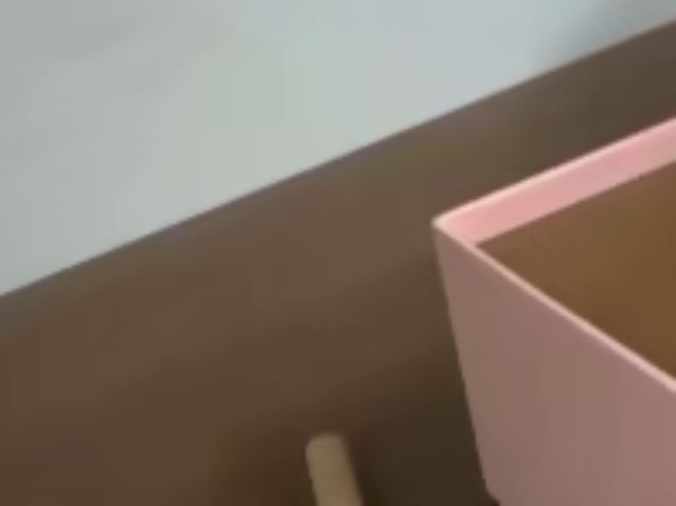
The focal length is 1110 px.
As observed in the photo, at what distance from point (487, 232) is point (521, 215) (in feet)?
0.04

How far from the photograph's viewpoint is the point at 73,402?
1.592 ft

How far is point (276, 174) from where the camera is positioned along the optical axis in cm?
65.2

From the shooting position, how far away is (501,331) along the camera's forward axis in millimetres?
305

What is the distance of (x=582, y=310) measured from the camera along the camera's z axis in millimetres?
359

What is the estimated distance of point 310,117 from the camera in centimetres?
64.8

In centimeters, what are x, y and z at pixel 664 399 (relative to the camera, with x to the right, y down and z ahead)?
(6.6, 3.1, 24.7)

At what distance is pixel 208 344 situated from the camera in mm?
504

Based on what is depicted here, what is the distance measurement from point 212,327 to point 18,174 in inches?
6.26

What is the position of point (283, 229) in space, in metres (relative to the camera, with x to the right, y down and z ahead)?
(-0.031, -0.012, 0.592)

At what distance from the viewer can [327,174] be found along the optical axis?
643mm

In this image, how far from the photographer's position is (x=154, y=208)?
63.0 cm

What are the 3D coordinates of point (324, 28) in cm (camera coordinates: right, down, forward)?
(-1.1, -12.2, 63.4)

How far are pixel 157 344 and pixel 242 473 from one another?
0.401ft

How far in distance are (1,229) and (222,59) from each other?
153mm

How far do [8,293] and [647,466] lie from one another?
0.44m

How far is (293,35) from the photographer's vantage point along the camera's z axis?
2.060ft
